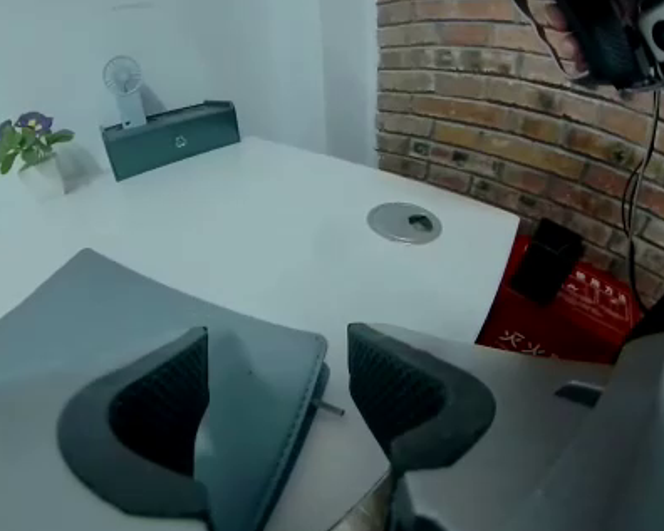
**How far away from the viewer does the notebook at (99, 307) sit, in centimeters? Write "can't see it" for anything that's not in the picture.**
~12.2 centimeters

